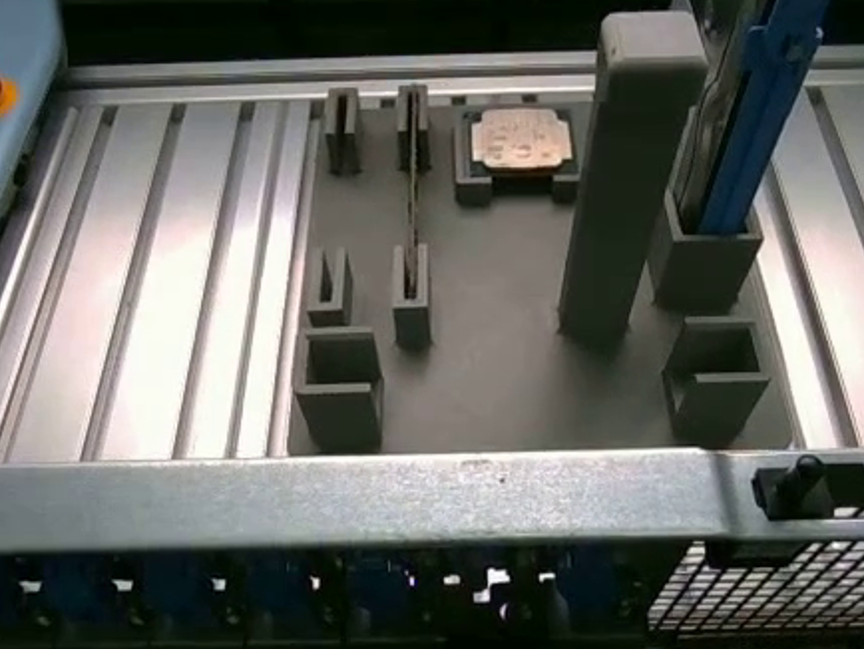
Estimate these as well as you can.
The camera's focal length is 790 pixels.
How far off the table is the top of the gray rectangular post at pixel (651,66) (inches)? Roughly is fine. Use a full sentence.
The top of the gray rectangular post at pixel (651,66) is 6 in above the table.
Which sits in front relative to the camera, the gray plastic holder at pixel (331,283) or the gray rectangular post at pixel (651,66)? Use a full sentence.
In this photo, of the gray plastic holder at pixel (331,283) and the gray rectangular post at pixel (651,66), the one closer to the camera is the gray rectangular post.
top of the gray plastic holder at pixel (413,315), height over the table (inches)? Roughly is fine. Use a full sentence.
The top of the gray plastic holder at pixel (413,315) is 1 in above the table.
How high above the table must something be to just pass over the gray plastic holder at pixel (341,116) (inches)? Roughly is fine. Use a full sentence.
The top of the gray plastic holder at pixel (341,116) is 1 in above the table.
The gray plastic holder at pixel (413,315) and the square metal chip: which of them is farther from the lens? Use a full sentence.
Comparing how far the gray plastic holder at pixel (413,315) and the square metal chip are from the camera, the farther is the square metal chip.
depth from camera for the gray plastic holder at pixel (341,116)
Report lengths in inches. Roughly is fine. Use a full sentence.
The gray plastic holder at pixel (341,116) sits 16 in from the camera.
